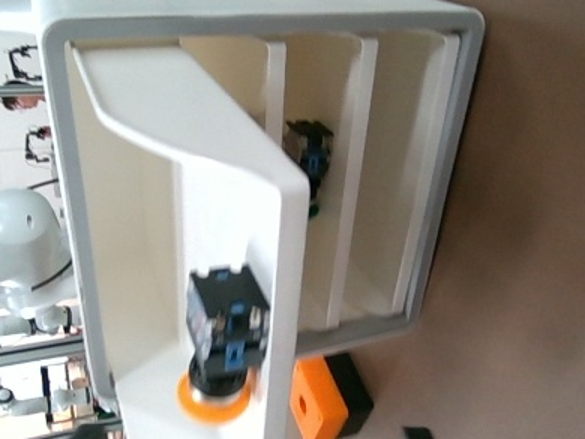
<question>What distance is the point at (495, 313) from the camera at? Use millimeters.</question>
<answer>It's about 438 millimeters away.</answer>
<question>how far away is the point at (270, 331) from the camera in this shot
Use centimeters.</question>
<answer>Looks like 24.7 centimeters.</answer>
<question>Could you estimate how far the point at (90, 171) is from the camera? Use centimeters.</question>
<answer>Around 38.6 centimeters.</answer>
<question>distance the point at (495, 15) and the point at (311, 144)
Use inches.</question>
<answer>Looks like 6.3 inches.</answer>
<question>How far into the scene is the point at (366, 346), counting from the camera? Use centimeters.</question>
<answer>I'd estimate 62.7 centimeters.</answer>
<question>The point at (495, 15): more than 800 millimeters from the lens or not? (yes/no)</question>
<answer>No.</answer>
